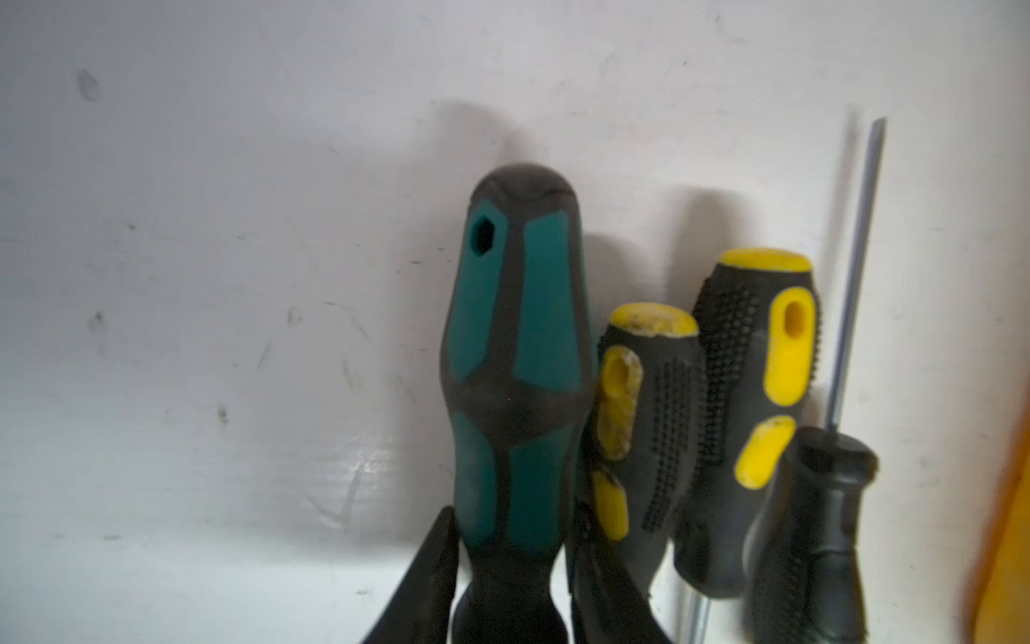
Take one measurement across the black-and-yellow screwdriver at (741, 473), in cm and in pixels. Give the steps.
Physical size ~ 8.2 cm
Edges: (731, 597), (761, 249)
Size in pixels = sqrt((761 - 731)**2 + (597 - 249)**2) = 349 px
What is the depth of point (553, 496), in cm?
7.0
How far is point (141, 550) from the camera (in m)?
0.09
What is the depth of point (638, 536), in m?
0.08
